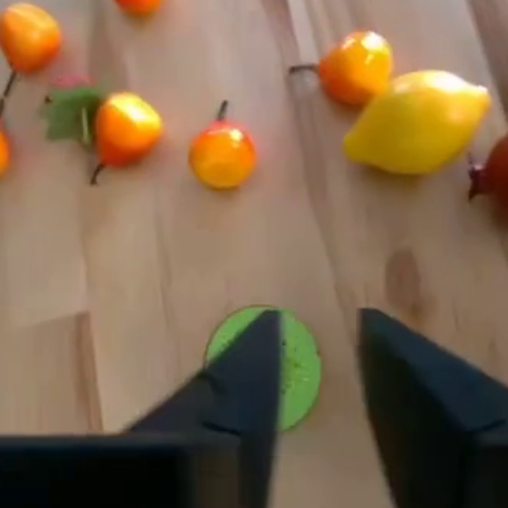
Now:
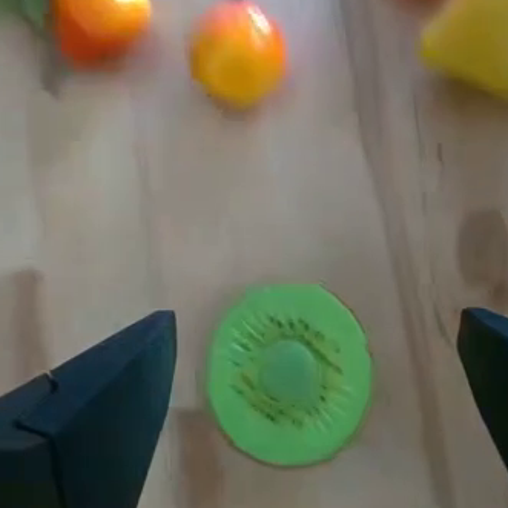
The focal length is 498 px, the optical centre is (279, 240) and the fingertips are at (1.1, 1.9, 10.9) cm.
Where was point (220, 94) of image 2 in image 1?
[209, 184]
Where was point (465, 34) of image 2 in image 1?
[368, 138]
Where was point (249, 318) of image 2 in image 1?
[233, 332]
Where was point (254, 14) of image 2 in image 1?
[232, 132]
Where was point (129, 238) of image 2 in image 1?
[150, 284]
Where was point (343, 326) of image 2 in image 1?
[298, 334]
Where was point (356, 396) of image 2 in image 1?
[310, 384]
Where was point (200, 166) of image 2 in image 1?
[199, 231]
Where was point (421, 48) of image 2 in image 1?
[344, 147]
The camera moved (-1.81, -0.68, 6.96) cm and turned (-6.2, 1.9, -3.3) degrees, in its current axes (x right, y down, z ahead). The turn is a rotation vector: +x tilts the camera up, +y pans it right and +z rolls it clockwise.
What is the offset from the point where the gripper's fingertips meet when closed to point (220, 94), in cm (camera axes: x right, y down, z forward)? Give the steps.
Same point in image 1: (209, 184)
Lens distortion: small
With the camera's turn undone = (209, 184) rotated by (6.2, -1.9, 3.3) degrees = (196, 124)
Disparity in y = 124 − 94 = 30 px
Pixels from centre = 124 − 240 = -116 px
Depth = (focal length × move down − pixels from centre × move ahead) ÷ disparity = (498 × (-0.68) − (-116) × 6.96) ÷ 30 = (-338.64 − (-807.36)) ÷ 30 = 468.72 ÷ 30 = 15.6 cm
Right of the camera = (x − centre x) × depth ÷ focal length = (220 − 279) × 15.6 ÷ 498 = -1.8 cm
Down from the camera = (y − centre y) × depth ÷ focal length = (94 − 240) × 15.6 ÷ 498 = -4.6 cm
From the fingertips = (right, down, depth) − fingertips = (-1.8, -4.6, 15.6) − (1.1, 1.9, 10.9) = (-2.9, -6.5, 4.7) cm
Would closing now pinch that exact spot? no
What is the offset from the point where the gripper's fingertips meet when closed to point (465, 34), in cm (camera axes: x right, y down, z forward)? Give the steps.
Same point in image 1: (368, 138)
Lens distortion: small
With the camera's turn undone = (368, 138) rotated by (6.2, -1.9, 3.3) degrees = (361, 86)
Disparity in x = 361 − 465 = -104 px
Pixels from centre = 361 − 279 = 82 px
Depth = (focal length × move right − pixels from centre × move ahead) ÷ disparity = (498 × (-1.81) − 82 × 6.96) ÷ (-104) = (-901.38 − 570.72) ÷ (-104) = -1472.1 ÷ (-104) = 14.2 cm
Right of the camera = (x − centre x) × depth ÷ focal length = (465 − 279) × 14.2 ÷ 498 = 5.3 cm
Down from the camera = (y − centre y) × depth ÷ focal length = (34 − 240) × 14.2 ÷ 498 = -5.9 cm
From the fingertips = (right, down, depth) − fingertips = (5.3, -5.9, 14.2) − (1.1, 1.9, 10.9) = (4.2, -7.8, 3.3) cm
Would closing now pinch that exact spot? no
